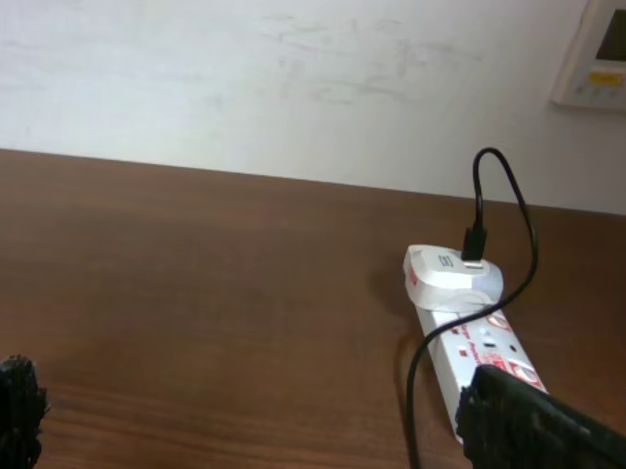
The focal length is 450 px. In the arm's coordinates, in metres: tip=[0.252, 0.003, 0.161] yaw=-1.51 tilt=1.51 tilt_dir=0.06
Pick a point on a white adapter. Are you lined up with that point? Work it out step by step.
White adapter: pixel (455, 287)
Going straight down, the gripper lands: below the image
Offset right in the image ≈ 0.161 m
Offset up in the image ≈ 0.214 m
Image right, in the arm's axes = (cos(yaw), sin(yaw)) = (cos(-1.51), sin(-1.51)) = (0.061, -0.998)
Image up, in the arm's axes = (-sin(yaw), cos(yaw)) = (0.998, 0.061)
Move = offset right × image right + offset up × image up = 0.161 × (0.061, -0.998) + 0.214 × (0.998, 0.061) = (0.223, -0.148) m
Target = tip + move = (0.252, 0.003) + (0.223, -0.148) = (0.475, -0.145) m
Length of the move = √(0.223² + (-0.148)²) = 0.268 m
Lined up (within 0.02 m)? 0.268 ≥ 0.02, so no
